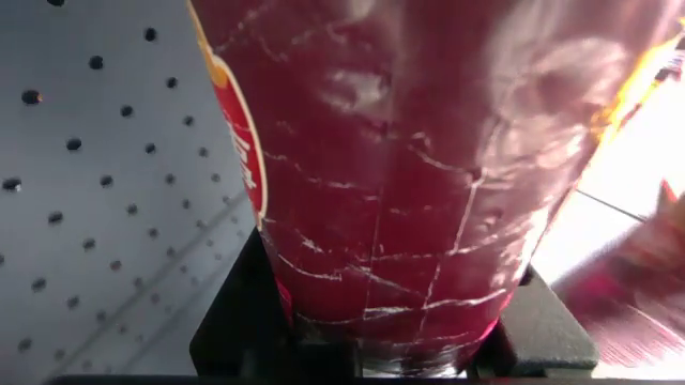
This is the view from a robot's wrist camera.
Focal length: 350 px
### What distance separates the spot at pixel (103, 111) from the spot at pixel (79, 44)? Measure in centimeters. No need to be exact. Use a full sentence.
The estimated distance from the spot at pixel (79, 44) to the spot at pixel (103, 111) is 3 centimetres.

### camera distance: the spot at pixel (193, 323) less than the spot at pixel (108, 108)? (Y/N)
N

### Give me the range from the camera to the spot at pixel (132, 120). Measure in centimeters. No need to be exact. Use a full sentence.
The spot at pixel (132, 120) appears at a camera distance of 16 centimetres.

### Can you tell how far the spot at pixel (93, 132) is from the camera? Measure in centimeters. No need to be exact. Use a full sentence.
The z-distance from the camera to the spot at pixel (93, 132) is 15 centimetres.

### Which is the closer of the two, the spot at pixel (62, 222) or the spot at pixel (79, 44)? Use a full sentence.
When the spot at pixel (62, 222) and the spot at pixel (79, 44) are compared by distance to the camera, the closer is the spot at pixel (79, 44).

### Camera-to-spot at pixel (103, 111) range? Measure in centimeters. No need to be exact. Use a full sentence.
In this image, the depth of the spot at pixel (103, 111) is roughly 15 centimetres.

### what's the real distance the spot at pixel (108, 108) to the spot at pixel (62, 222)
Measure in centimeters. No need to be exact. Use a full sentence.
The spot at pixel (62, 222) lies at a distance from the spot at pixel (108, 108) of about 6 centimetres.

